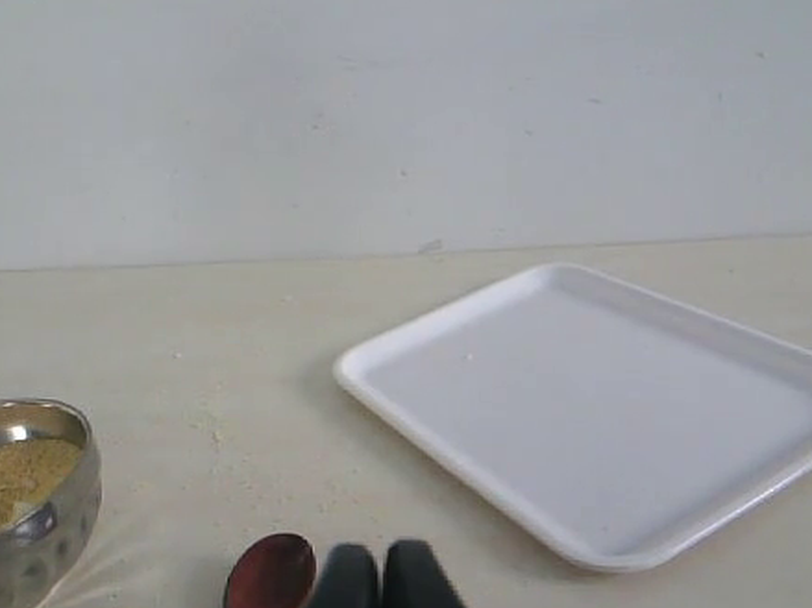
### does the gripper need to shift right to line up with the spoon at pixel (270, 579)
no

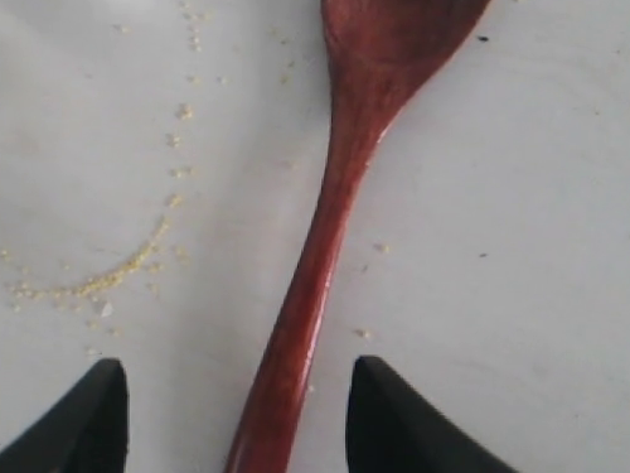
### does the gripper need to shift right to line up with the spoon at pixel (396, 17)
yes

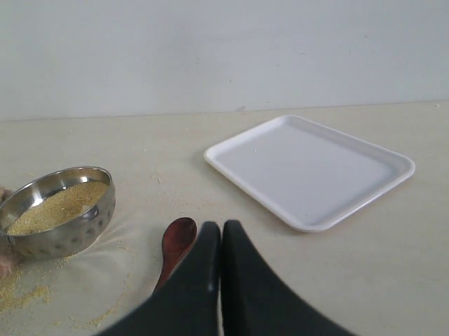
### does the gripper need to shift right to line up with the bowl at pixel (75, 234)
no

